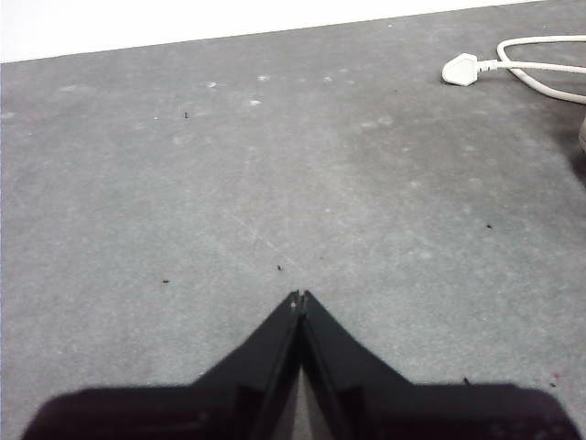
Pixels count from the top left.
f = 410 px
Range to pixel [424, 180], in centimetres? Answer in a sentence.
In camera coordinates, pixel [424, 180] has a depth of 34 centimetres.
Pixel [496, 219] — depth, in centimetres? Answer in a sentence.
From where the picture was taken, pixel [496, 219] is about 30 centimetres away.
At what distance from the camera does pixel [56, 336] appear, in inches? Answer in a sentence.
Measured from the camera, pixel [56, 336] is 10 inches away.
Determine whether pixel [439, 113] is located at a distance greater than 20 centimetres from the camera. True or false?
true
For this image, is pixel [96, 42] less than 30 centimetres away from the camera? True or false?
false
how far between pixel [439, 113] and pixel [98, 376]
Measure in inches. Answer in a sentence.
Measured in 3D, the distance from pixel [439, 113] to pixel [98, 376] is 15 inches.
